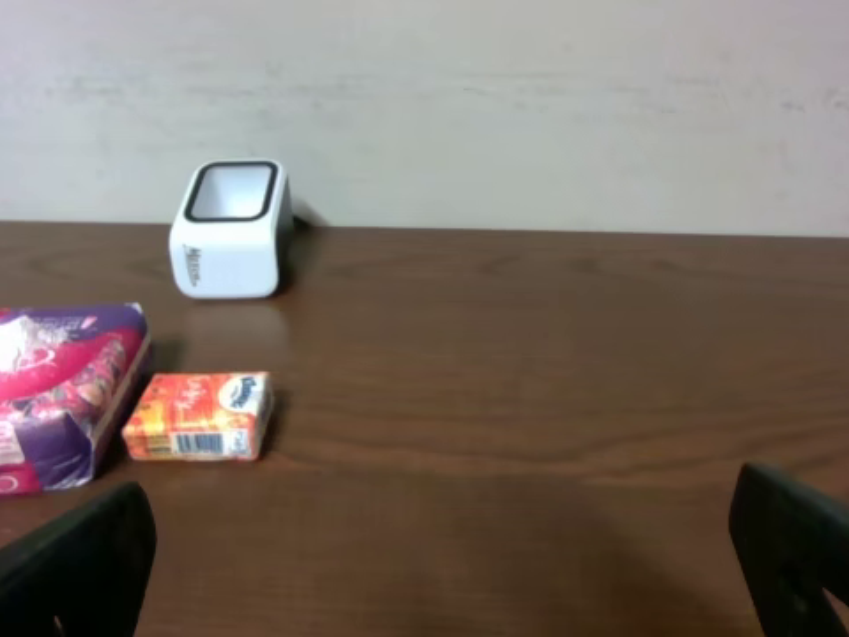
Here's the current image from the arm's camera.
Q: distance gripper fingertips→the bar wrapper at (200, 413)?
A: 460 mm
B: 140 mm
C: 254 mm
A: C
